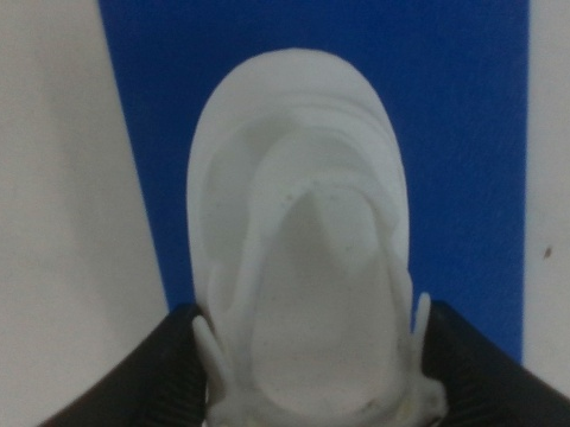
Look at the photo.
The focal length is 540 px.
Q: Out of the shoe seen at (298, 214) and the spot at pixel (39, 343), which is closer in? Use a full sentence.
A: Depth-wise, of the shoe seen at (298, 214) and the spot at pixel (39, 343), the nearer is the shoe seen at (298, 214).
Q: Could you estimate how far the mat seen at (458, 142) is from the camera, in centimeters? Use a full sentence.
A: In this image, the depth of the mat seen at (458, 142) is roughly 13.4 centimeters.
Q: From this vantage point, how far off is the spot at pixel (112, 34), in centimeters? Use a full sentence.
A: The distance between the lens and the spot at pixel (112, 34) is 13.1 centimeters.
Q: How far does the camera sit from the spot at pixel (277, 209), in centimeters? Use a full sentence.
A: The estimated depth of the spot at pixel (277, 209) from the camera is 12.2 centimeters.
